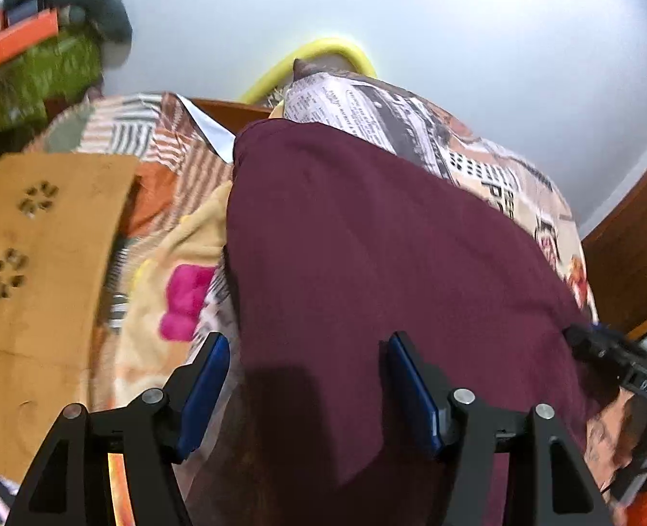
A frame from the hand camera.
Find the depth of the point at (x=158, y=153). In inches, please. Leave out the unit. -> 19.8
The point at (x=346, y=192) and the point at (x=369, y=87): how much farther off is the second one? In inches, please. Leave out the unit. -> 8.7
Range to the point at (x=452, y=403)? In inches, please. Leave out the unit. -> 2.7
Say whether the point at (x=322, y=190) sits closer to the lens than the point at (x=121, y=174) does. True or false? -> true
